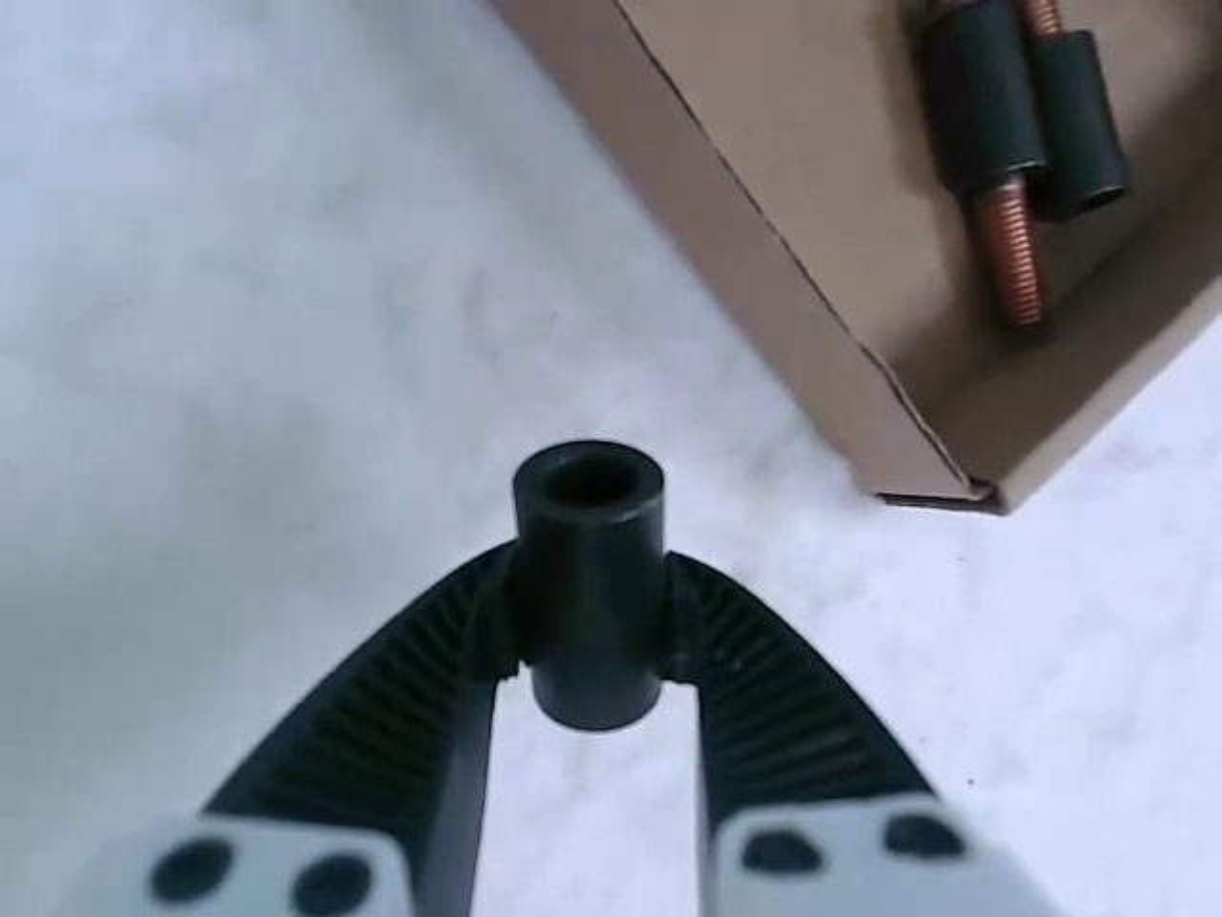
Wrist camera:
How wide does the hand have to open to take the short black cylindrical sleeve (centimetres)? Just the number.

2.2

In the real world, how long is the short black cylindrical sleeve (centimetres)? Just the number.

4.3

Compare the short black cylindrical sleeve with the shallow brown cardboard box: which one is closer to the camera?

short black cylindrical sleeve

